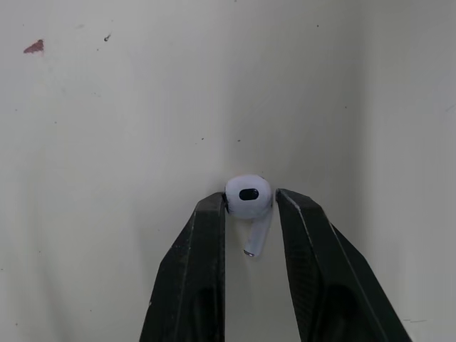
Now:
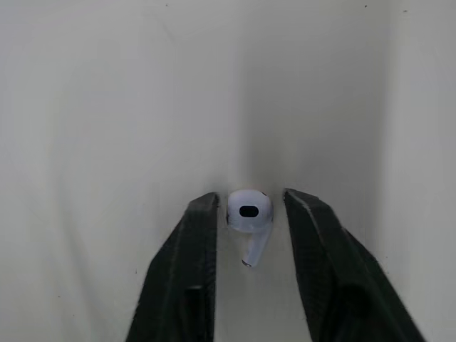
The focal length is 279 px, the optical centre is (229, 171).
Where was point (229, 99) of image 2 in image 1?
[68, 221]
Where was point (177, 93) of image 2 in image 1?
[17, 219]
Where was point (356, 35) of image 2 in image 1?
[176, 160]
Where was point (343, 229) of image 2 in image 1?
on the gripper
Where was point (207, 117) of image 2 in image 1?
[50, 238]
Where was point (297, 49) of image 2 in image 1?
[123, 176]
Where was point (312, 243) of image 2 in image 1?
on the gripper
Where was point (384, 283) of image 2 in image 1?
on the gripper
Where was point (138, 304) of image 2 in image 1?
on the gripper
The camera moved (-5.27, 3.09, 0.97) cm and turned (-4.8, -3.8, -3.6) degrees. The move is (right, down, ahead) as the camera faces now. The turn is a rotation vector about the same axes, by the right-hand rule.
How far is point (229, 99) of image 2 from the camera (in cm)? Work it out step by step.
In image 1: (68, 221)
Lens distortion: small
Without the rotation = (68, 221) rotated by (4.8, 3.8, 3.6) degrees = (91, 187)
Parallax in x = 91 - 229 = -138 px
Pixels from centre = 91 - 229 = -138 px
Depth = (focal length · move right - pixels from centre · move ahead) / parallax = (279 · (-5.27) - (-138) · 0.97) / (-138) = (-1470.33 - (-133.86)) / (-138) = -1336.47 / (-138) = 9.7 cm
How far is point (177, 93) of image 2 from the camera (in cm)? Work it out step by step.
In image 1: (17, 219)
Lens distortion: small
Without the rotation = (17, 219) rotated by (4.8, 3.8, 3.6) degrees = (45, 182)
Parallax in x = 45 - 177 = -132 px
Pixels from centre = 45 - 229 = -184 px
Depth = (focal length · move right - pixels from centre · move ahead) / parallax = (279 · (-5.27) - (-184) · 0.97) / (-132) = (-1470.33 - (-178.48)) / (-132) = -1291.85 / (-132) = 9.8 cm
